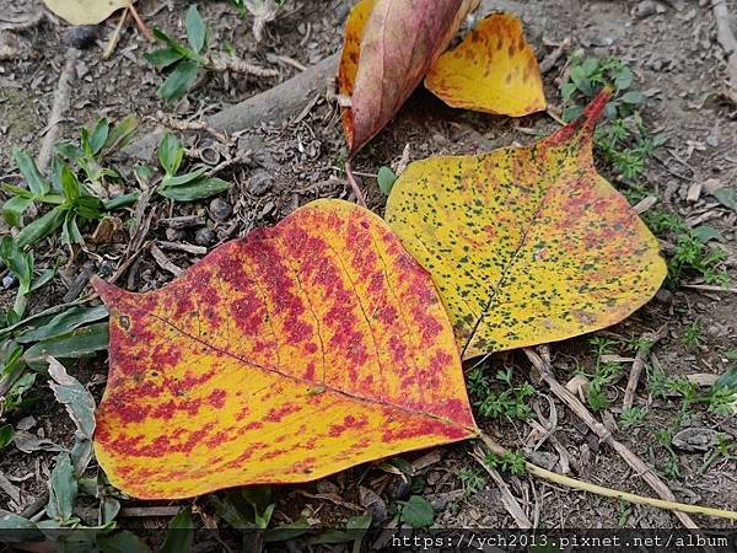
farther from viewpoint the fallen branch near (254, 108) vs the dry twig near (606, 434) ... The fallen branch.
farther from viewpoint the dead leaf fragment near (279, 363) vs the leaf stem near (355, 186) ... The leaf stem.
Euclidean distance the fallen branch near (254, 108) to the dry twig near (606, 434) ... 10.6cm.
